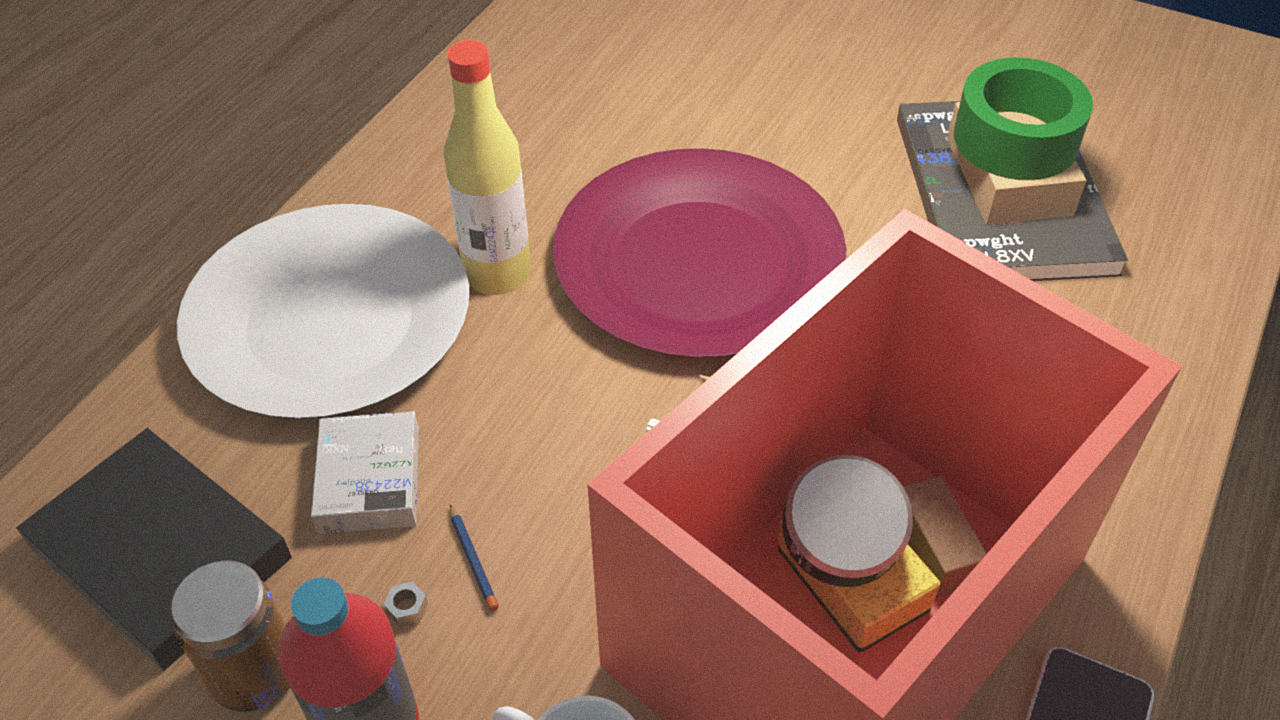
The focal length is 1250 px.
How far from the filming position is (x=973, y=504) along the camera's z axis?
93.8cm

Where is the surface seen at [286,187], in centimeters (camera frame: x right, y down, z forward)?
(-59.2, -28.9, 209.5)

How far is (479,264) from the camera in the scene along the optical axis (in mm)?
1057

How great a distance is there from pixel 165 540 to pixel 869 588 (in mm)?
497

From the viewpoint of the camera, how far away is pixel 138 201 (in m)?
2.076

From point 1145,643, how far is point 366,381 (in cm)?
61.6

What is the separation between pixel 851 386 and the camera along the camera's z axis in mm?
901

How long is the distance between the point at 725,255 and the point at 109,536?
1.797ft

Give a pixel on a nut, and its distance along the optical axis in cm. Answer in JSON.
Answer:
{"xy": [403, 594], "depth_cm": 88.8}

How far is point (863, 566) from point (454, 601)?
0.290m

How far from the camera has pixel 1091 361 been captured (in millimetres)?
772

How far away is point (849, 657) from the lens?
0.859 meters

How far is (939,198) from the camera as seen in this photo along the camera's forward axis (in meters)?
1.129

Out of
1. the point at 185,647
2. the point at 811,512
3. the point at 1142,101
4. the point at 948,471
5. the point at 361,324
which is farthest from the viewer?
the point at 1142,101

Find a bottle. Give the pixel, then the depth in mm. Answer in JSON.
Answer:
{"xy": [343, 657], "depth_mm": 719}

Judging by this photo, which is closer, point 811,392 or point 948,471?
point 811,392

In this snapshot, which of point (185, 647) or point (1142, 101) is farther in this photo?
point (1142, 101)

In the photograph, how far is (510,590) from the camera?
35.33 inches

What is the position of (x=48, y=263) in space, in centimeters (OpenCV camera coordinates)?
(-93.9, -15.3, 198.5)
